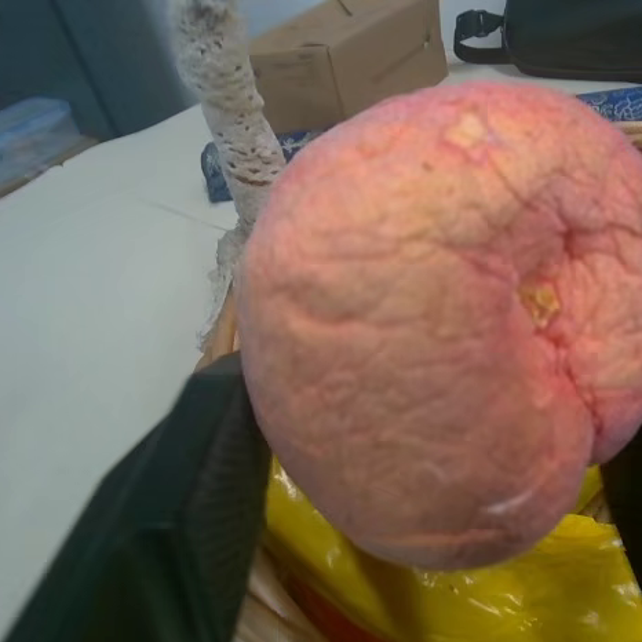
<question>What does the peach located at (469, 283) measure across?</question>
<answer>About 5.5 centimeters.</answer>
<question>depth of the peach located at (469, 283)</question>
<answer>About 6.0 centimeters.</answer>
